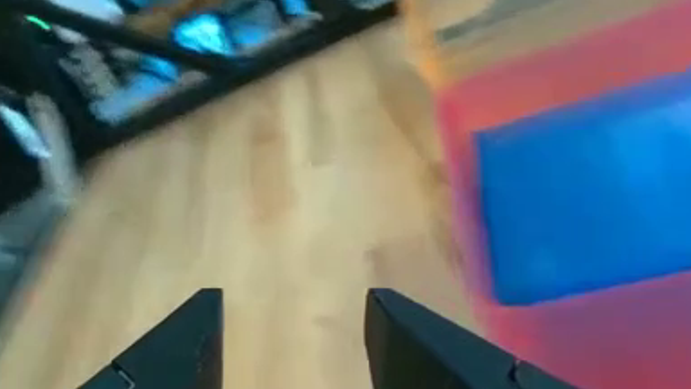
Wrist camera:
point 348,139 distance from lens	19.8 inches.
range to point 112,152	29.3 inches.
nearer item, point 269,272 vs point 367,45	Point 269,272.
lens-to-point 385,321 distance	3.7 inches.
